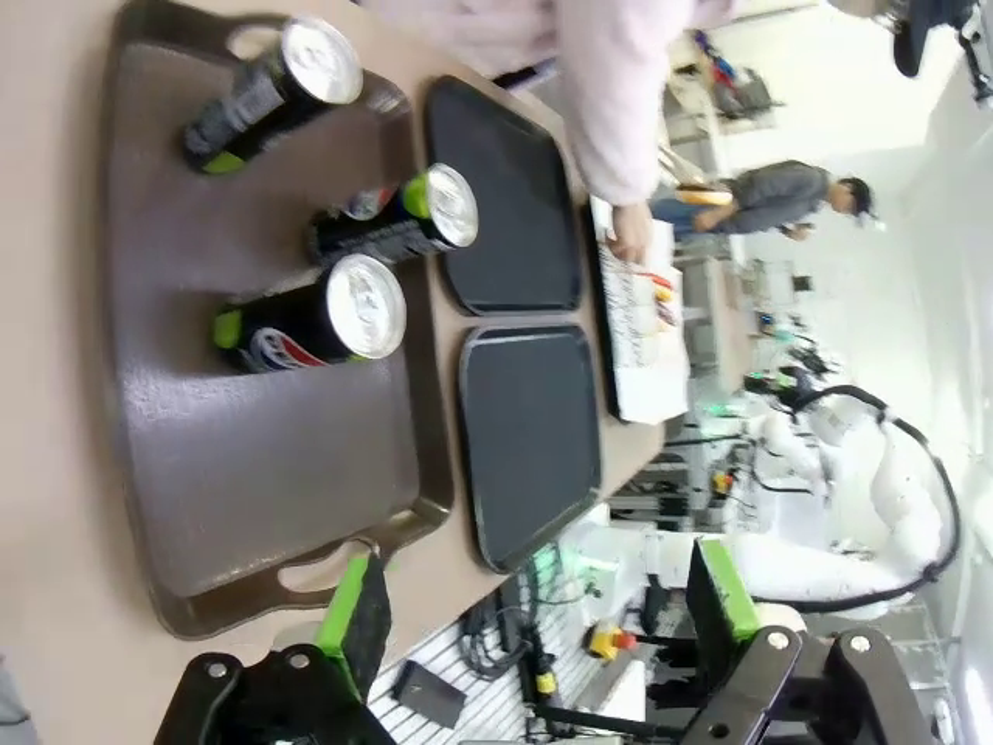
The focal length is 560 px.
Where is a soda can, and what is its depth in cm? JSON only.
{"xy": [429, 216], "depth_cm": 33.2}
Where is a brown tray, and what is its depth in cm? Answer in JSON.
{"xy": [256, 472], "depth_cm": 36.9}
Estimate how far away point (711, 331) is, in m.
2.19
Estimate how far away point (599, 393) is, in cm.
82.1
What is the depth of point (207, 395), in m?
0.34
